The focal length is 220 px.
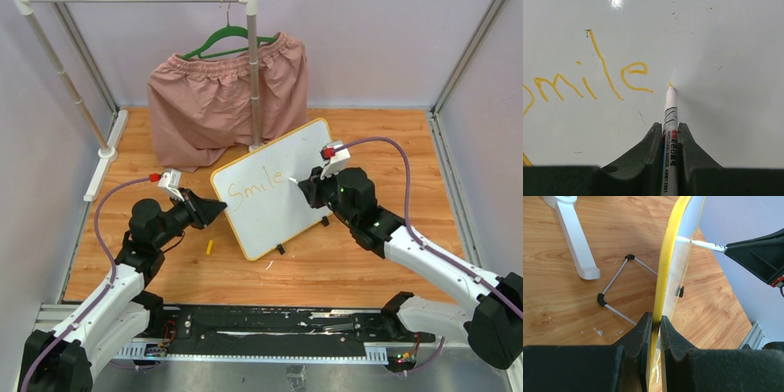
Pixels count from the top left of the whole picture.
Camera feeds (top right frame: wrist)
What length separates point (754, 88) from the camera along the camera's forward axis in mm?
179

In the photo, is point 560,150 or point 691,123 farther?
point 560,150

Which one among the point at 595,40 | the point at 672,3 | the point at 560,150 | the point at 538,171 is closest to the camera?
the point at 538,171

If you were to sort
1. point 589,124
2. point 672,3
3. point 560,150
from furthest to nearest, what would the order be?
point 560,150, point 589,124, point 672,3

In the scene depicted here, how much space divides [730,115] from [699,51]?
0.068 m

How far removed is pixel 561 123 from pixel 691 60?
0.481 feet

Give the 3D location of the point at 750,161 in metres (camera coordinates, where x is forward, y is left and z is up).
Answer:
(0.220, -0.102, -0.067)

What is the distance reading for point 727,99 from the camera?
7.44 inches

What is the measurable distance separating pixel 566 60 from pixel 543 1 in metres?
0.046

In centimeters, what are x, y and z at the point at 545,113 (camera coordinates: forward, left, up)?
(23.3, 10.7, -1.6)

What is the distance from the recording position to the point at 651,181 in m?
0.080

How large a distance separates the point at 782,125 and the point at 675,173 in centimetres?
14.6

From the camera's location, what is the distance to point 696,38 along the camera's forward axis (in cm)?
16.8

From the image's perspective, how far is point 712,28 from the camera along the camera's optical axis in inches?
6.37

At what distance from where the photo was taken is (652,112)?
21.0 centimetres

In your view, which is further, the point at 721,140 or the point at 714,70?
the point at 721,140

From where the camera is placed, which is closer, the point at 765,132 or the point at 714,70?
the point at 714,70

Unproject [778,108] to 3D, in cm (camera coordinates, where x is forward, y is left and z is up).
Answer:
(18.5, -11.1, -0.9)

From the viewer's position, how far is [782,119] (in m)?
0.189

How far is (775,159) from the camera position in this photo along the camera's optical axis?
213 millimetres

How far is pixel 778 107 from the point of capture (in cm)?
18.4

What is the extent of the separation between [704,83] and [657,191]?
0.113m

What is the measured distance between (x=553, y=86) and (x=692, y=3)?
0.472 feet
